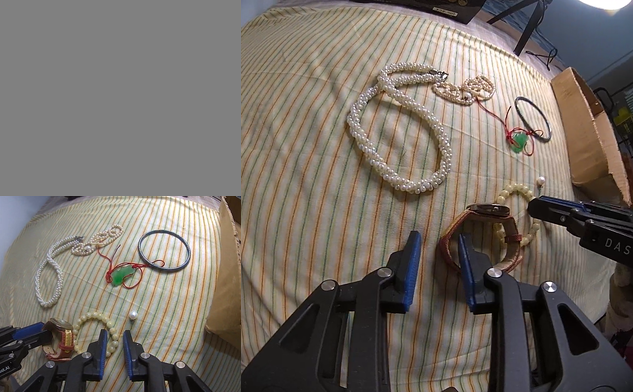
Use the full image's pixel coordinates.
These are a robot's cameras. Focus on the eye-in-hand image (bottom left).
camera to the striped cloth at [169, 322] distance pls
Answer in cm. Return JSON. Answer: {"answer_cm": 11}
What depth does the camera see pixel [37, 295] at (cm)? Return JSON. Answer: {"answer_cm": 17}
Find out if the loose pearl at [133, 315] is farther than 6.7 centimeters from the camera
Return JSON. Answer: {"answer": true}
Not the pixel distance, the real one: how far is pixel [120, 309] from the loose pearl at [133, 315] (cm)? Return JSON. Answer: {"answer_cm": 2}
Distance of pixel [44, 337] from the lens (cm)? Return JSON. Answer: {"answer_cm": 13}
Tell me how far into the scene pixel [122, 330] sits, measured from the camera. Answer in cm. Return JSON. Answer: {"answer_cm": 12}
